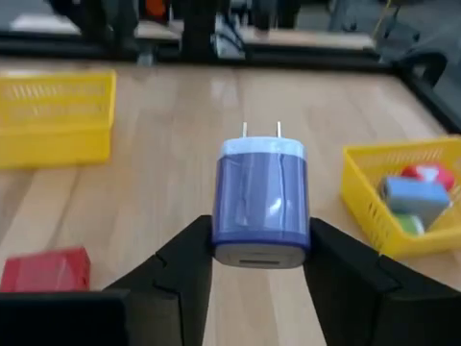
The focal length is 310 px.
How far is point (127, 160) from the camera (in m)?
0.354
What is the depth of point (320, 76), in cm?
53.7
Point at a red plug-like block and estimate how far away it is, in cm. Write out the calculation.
Location: (431, 172)
Opposite edges: (409, 166), (454, 181)
Span in the image = √((454 − 409)² + (181 − 166)²) = 47 px
Actual span ≈ 4.7 cm
Depth = focal length × actual span ÷ span in the image = 310 × 4.7 ÷ 47 = 31.0 cm
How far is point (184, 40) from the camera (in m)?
0.508
